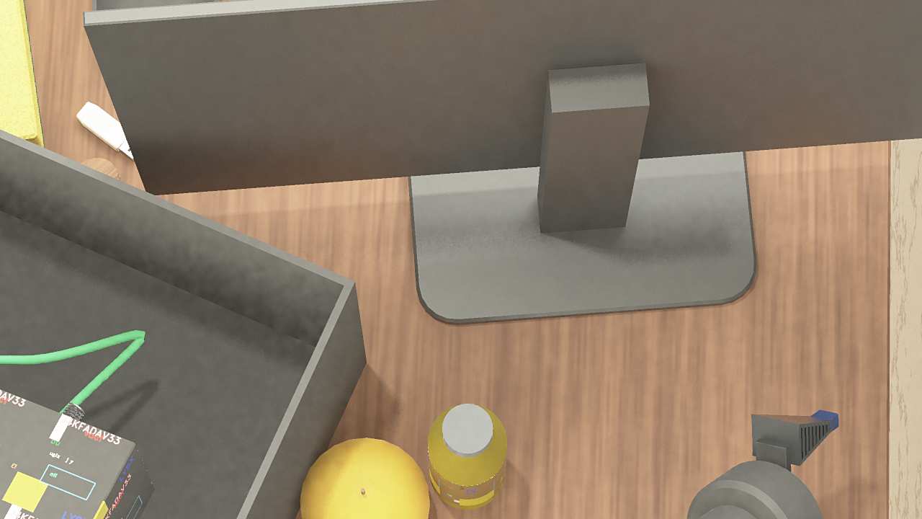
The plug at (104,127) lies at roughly 2.0 metres from the camera.
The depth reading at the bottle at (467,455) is 1.8 metres.
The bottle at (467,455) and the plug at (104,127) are 0.4 metres apart.
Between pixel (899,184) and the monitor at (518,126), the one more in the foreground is the monitor at (518,126).
